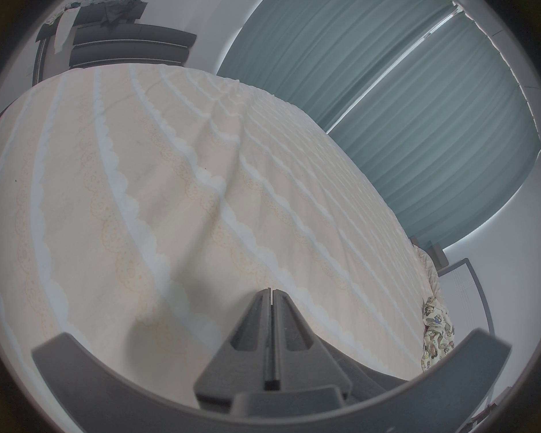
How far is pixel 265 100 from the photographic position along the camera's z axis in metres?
0.490

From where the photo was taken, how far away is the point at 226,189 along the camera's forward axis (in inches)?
5.94

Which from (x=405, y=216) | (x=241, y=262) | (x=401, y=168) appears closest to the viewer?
(x=241, y=262)

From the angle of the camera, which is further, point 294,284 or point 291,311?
point 294,284

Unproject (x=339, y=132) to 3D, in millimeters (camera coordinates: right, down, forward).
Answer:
(624, -761, 1169)

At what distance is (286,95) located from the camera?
1212 millimetres

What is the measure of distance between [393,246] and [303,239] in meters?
0.505

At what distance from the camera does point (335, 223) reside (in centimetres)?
25.5

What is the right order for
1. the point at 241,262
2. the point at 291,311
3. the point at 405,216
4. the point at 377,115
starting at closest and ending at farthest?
the point at 291,311 < the point at 241,262 < the point at 377,115 < the point at 405,216

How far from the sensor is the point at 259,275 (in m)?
0.122

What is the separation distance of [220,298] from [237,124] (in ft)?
0.858

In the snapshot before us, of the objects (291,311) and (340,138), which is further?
(340,138)

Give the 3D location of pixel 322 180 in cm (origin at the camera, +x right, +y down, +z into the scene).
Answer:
(12.0, -8.3, 32.8)

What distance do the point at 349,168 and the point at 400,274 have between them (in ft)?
1.722

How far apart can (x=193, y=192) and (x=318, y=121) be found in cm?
147.5

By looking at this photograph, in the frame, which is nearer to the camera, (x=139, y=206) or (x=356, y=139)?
(x=139, y=206)

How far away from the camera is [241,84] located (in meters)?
0.454

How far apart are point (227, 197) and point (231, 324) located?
11.2cm

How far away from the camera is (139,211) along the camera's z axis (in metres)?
0.089

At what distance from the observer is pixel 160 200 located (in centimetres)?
10.4

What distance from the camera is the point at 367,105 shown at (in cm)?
93.8

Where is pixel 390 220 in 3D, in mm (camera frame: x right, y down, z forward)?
(637, 23, 662)

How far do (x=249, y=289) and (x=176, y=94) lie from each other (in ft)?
1.129
